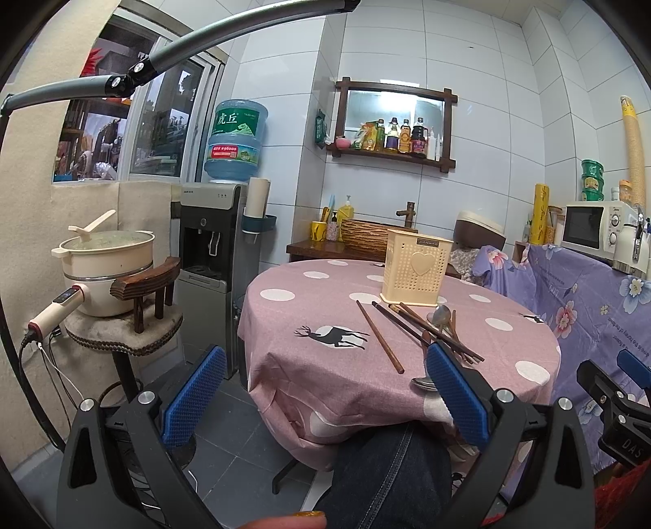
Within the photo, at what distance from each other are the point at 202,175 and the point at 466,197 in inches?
58.16

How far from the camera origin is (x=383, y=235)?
1037 mm

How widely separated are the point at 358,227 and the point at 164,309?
2.705ft

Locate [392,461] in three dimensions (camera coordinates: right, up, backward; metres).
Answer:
(0.077, -0.220, -0.223)

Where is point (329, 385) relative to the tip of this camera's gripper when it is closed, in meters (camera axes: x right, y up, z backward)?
(0.005, -0.099, -0.145)

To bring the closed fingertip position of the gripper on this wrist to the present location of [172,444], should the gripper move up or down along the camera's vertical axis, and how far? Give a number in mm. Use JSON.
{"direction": "down", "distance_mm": 21}

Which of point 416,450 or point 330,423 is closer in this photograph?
point 416,450

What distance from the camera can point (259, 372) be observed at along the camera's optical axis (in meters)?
0.326

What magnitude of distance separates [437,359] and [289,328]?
287 millimetres

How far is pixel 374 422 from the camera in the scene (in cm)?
26.8

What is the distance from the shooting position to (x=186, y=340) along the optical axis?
113.6 centimetres

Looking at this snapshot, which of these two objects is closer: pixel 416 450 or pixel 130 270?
pixel 416 450

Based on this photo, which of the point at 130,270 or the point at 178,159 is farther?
the point at 178,159

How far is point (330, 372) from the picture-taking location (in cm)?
27.4

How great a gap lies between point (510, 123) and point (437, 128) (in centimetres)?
55.3

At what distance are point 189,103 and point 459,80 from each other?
161.0cm

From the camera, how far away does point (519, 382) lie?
243 mm

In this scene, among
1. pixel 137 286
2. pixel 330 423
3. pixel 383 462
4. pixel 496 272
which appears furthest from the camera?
pixel 496 272

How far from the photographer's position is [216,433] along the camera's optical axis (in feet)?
2.514

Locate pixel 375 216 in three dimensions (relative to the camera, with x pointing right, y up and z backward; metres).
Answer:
(0.297, 0.337, -1.441)

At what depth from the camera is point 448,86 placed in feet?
3.660

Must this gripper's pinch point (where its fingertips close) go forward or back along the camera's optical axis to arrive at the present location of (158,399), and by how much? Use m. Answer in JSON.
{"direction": "back", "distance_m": 0.067}

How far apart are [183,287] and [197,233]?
270 millimetres

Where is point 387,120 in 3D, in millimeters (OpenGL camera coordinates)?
(376, 922, -1277)

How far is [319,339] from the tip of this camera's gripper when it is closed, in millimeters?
220

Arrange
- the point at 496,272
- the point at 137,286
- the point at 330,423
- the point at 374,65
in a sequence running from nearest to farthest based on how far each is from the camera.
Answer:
the point at 330,423 → the point at 137,286 → the point at 496,272 → the point at 374,65

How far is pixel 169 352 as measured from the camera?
1065 mm
